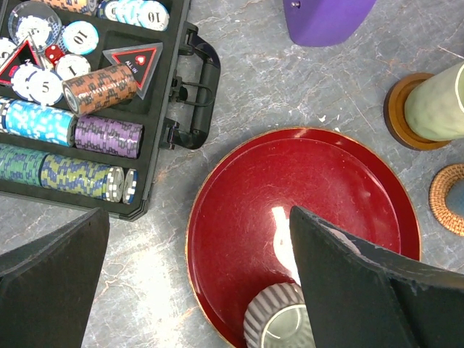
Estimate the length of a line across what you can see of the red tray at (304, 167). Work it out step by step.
Real size ≈ 29.2 cm
Edge pixels: (188, 272), (390, 171)
Apparent size = sqrt((390 - 188)^2 + (272 - 171)^2) = 226 px
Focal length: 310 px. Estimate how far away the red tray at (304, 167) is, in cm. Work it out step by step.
Distance from the camera = focal length * real size / apparent size = 310 * 29.2 / 226 = 40.1 cm
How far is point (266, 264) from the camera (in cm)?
40.6
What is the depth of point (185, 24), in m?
0.374
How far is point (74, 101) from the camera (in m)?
0.323
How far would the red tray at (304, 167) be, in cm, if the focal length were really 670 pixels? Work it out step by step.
Distance from the camera = focal length * real size / apparent size = 670 * 29.2 / 226 = 86.6 cm
